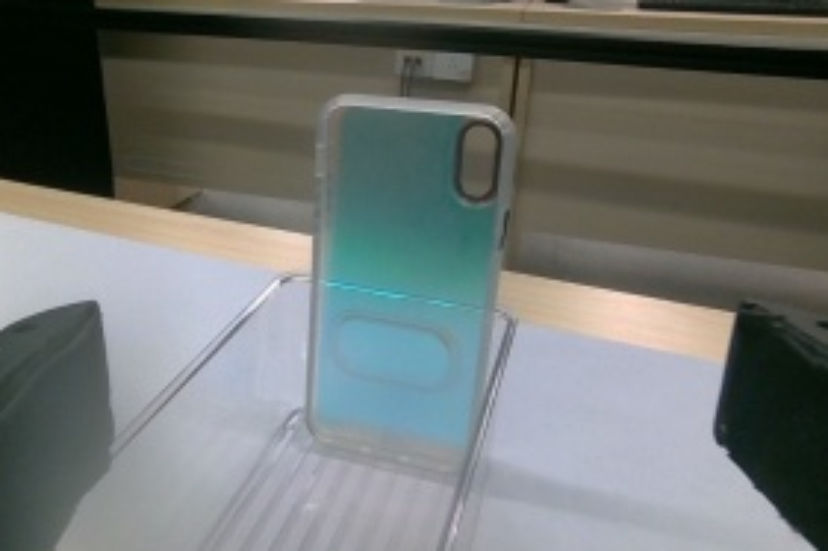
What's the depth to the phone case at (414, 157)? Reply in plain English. Its depth is about 23.4 cm.
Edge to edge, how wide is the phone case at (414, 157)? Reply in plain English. It measures about 7.1 cm.
